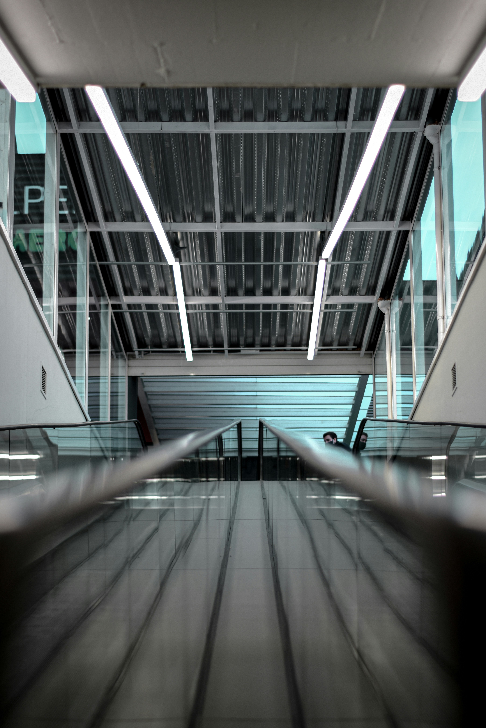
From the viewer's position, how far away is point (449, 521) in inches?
27.7

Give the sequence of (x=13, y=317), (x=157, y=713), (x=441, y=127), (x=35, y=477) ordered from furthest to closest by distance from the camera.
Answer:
(x=441, y=127)
(x=13, y=317)
(x=35, y=477)
(x=157, y=713)

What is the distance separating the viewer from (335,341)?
14.5 m

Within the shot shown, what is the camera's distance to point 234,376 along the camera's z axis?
15.1 meters

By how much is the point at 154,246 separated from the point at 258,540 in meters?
8.57

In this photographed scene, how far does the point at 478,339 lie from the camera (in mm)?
7086

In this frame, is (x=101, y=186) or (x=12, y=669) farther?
(x=101, y=186)

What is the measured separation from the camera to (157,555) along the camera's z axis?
181 centimetres

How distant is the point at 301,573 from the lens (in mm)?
2141

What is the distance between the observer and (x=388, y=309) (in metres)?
12.6

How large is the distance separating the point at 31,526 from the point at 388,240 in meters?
11.5

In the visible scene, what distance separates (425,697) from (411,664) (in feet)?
0.22

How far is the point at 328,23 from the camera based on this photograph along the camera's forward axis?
11.8 feet

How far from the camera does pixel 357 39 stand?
147 inches

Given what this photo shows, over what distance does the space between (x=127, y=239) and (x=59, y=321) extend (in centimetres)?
264

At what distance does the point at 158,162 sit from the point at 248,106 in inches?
75.8

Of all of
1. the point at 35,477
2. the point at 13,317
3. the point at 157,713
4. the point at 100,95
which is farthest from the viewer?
the point at 13,317

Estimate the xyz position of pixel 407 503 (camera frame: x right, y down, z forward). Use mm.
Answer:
(250, 212, 849)

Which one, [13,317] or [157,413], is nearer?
[13,317]

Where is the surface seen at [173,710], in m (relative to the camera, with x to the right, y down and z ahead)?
(-0.16, 0.80, 1.29)

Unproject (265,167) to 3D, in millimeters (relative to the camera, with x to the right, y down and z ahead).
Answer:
(399, -3505, 9969)

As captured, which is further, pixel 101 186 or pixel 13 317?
pixel 101 186

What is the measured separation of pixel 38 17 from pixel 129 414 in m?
12.1
